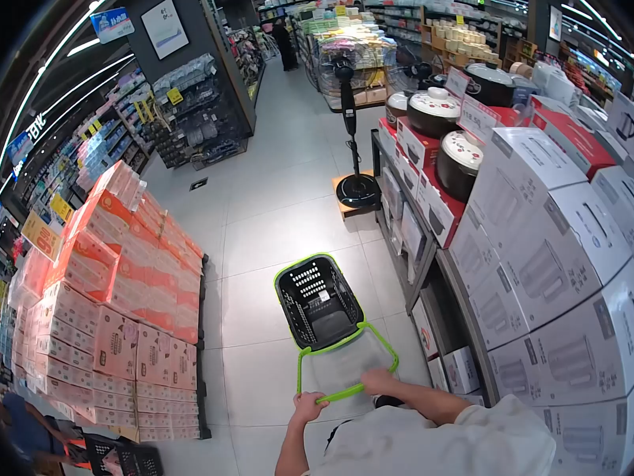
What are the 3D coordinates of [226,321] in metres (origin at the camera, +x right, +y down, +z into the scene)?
(-0.781, 0.696, 1.872)

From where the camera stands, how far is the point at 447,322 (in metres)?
0.948

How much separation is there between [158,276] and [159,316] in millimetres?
275

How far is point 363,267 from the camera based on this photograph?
73.37 inches

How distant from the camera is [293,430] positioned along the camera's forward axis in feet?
1.515

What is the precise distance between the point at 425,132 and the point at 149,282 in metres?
1.721

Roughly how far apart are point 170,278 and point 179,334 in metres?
0.423

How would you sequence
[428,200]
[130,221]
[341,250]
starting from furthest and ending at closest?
[341,250] → [130,221] → [428,200]

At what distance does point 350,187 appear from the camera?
2.194 m

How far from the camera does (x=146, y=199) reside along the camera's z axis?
1.463m

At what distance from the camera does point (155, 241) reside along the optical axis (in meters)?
1.470

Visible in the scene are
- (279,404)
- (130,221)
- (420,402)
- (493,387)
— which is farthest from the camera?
(279,404)

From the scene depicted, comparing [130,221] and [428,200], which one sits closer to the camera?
[428,200]

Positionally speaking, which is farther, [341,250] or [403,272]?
[341,250]

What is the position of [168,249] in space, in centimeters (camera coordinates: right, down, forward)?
(-115.0, 6.6, 162.8)

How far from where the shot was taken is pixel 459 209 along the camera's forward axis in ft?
2.043

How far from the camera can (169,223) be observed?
1707mm

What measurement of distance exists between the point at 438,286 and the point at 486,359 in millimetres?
524

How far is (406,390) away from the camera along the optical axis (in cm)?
47.7

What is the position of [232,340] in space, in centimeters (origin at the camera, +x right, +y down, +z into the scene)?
(-73.1, 85.1, 183.3)

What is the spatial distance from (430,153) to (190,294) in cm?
191.7

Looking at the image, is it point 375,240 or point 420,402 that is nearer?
point 420,402

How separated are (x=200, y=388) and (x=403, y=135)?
88.97 inches
